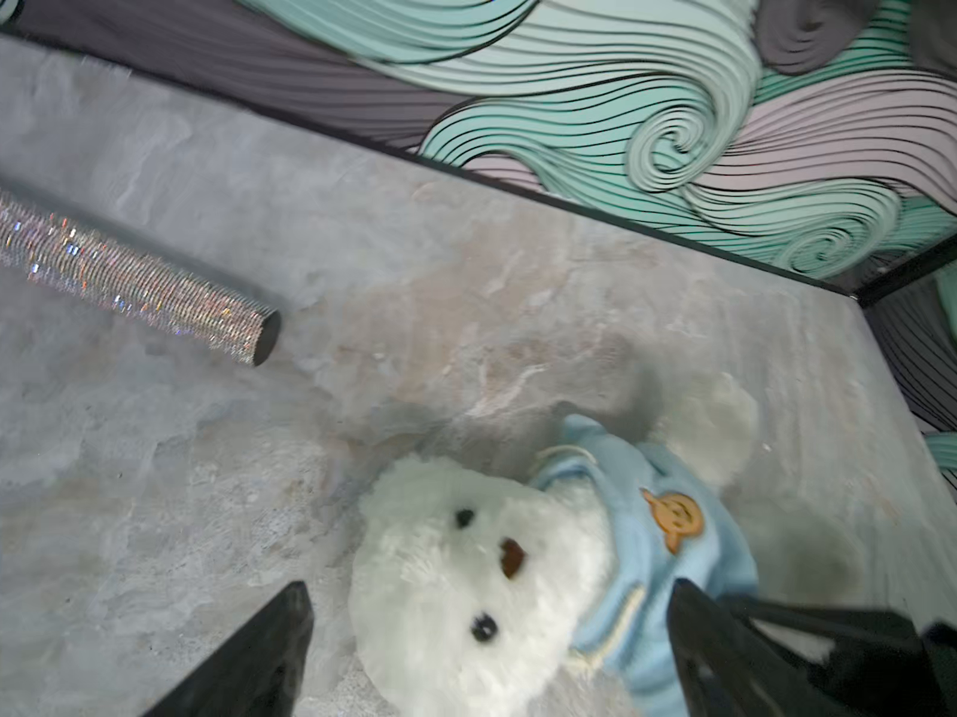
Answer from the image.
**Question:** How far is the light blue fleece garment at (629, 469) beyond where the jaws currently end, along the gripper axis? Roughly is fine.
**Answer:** Estimated 0.14 m.

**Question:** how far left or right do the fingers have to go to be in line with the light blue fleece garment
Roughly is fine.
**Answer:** Close to 0.09 m right.

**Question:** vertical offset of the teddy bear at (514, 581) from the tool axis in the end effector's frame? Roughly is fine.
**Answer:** You'd move 0.08 m down.

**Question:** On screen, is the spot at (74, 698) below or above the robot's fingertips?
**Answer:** In the image, the spot at (74, 698) is below the robot's fingertips.

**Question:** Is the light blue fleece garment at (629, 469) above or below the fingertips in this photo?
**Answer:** The light blue fleece garment at (629, 469) appears above the fingertips in the photo.

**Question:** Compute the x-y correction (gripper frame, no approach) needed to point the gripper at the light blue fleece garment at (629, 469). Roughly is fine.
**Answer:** Move 0.09 m right and 0.08 m down.

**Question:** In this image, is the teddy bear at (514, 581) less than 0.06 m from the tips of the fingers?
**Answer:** nope

